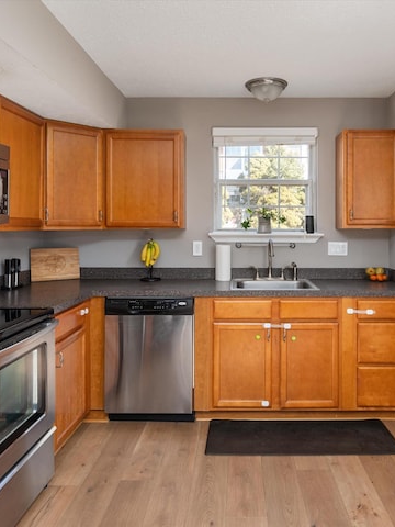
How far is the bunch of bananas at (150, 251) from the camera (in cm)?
372.3
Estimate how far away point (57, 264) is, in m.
3.652
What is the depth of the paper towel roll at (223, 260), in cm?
369.9
